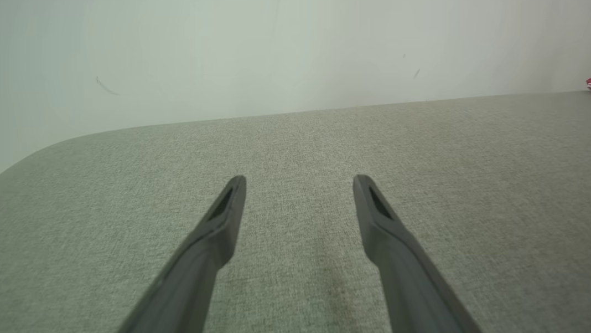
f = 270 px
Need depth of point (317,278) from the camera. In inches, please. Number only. 5.4
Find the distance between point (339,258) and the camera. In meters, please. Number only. 0.146
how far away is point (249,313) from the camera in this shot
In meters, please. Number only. 0.125
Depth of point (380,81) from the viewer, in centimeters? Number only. 50.3
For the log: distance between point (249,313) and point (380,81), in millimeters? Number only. 476
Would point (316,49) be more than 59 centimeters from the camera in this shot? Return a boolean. false
